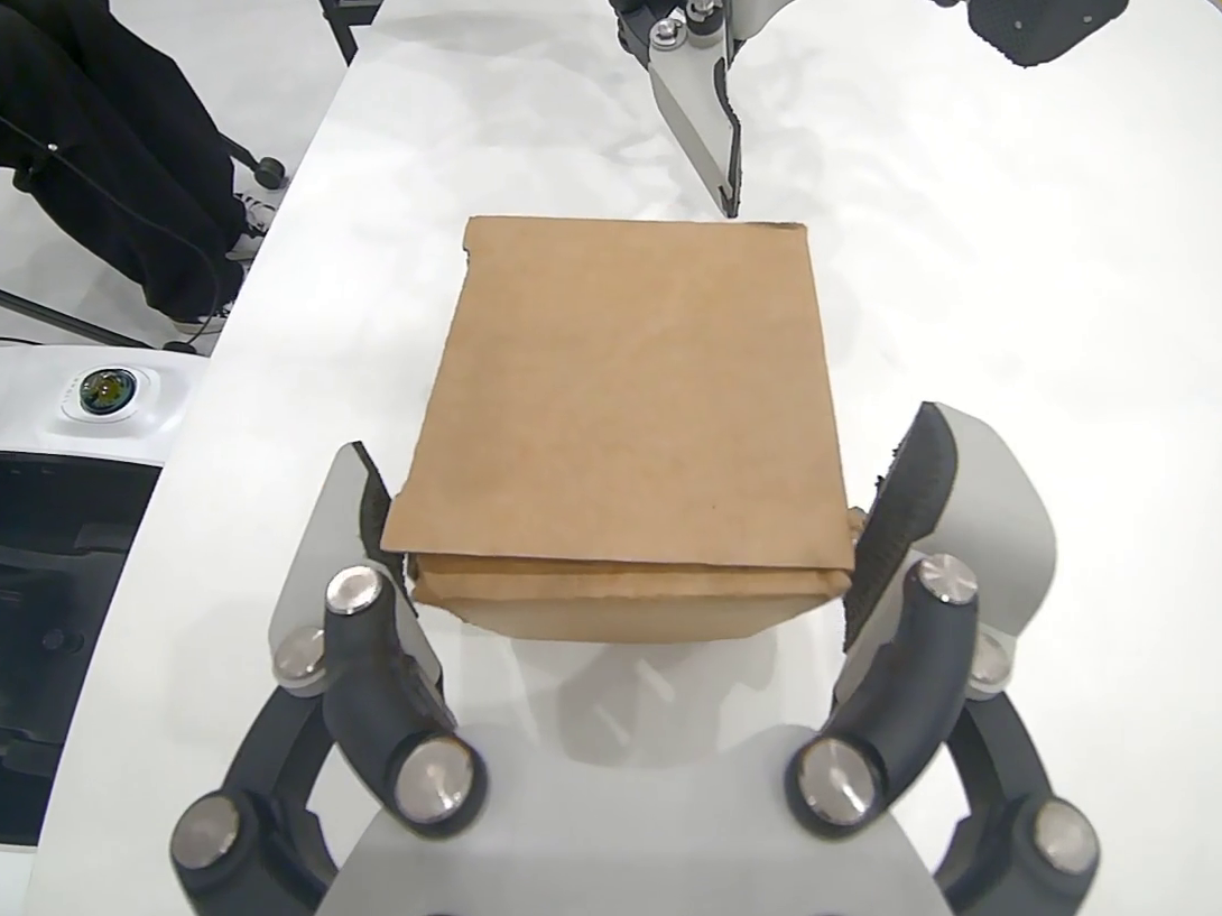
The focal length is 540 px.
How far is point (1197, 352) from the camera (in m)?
0.21
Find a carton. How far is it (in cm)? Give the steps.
Location: (633, 403)
Edge pixels: (422, 426), (838, 436)
Apparent size = sqrt((838 - 422)^2 + (436 - 426)^2) = 416 px
True size ≈ 7.7 cm
Depth = focal length * true size / apparent size = 540 * 7.7 / 416 = 10.0 cm
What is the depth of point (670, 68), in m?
0.15
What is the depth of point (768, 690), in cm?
16.0
